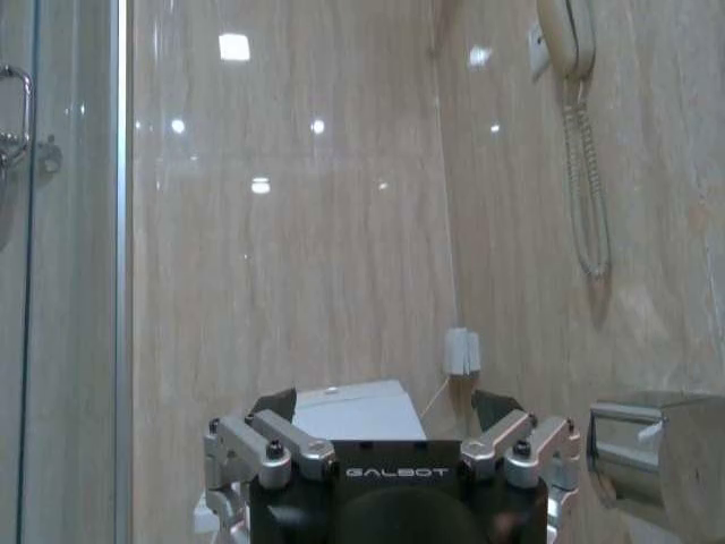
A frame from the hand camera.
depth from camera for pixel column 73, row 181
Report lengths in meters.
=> About 1.122 m
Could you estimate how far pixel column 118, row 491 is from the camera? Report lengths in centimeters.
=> About 101.8 cm
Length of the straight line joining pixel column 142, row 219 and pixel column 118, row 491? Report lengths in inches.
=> About 23.6 in
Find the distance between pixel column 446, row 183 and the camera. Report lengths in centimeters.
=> About 137.5 cm
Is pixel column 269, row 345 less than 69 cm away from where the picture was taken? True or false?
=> False
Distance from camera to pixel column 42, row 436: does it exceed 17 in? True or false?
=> True
